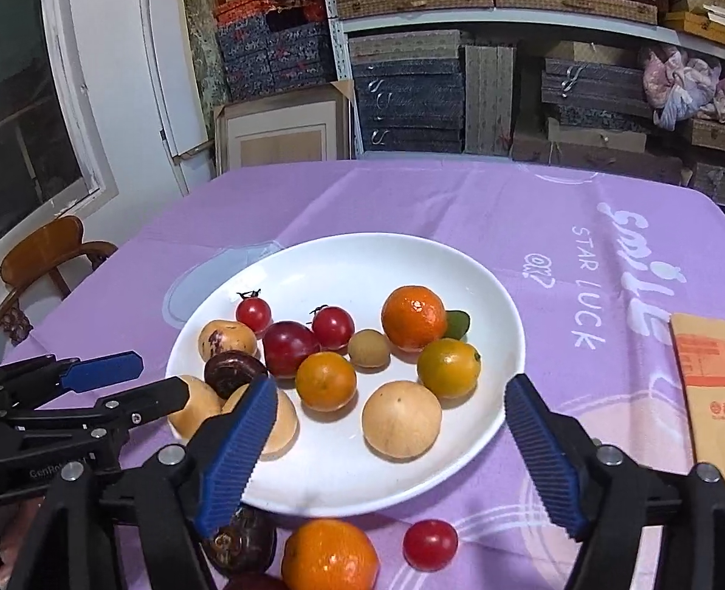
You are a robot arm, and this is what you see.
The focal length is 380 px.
1. What's the depth of the cherry tomato at (429, 543) in this frame?
about 0.148 m
2. the camera and the white plate at (335, 487) more than 0.4 m apart? Yes or no?
no
3. What's the depth to the dark fruit at (241, 542)?
about 0.160 m
4. Relative to the point at (99, 367), how far back does the point at (208, 198) sit?
about 0.445 m
5. Say which is more distant from the camera: the point at (395, 260) or the point at (303, 41).
the point at (303, 41)
6. From the camera's point of view, is the point at (175, 281) more than 1 m away? Yes or no?
no
